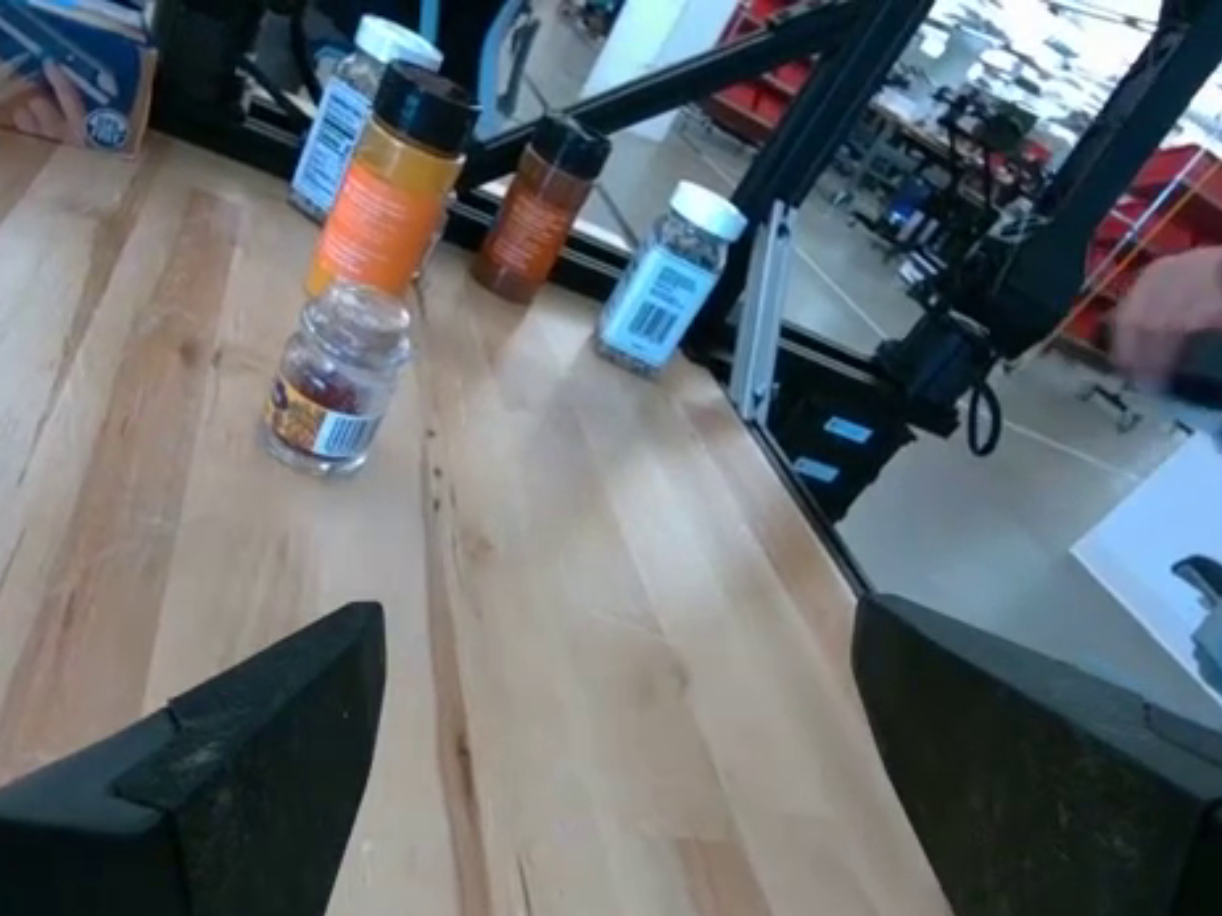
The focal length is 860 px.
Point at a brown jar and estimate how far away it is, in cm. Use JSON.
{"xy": [563, 159], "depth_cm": 48.0}
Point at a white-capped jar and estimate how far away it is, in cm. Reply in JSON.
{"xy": [674, 267], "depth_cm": 48.1}
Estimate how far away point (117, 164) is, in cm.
42.2
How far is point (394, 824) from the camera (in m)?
0.21
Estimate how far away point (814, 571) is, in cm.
43.0
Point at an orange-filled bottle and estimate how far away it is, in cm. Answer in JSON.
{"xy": [386, 212], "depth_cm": 38.0}
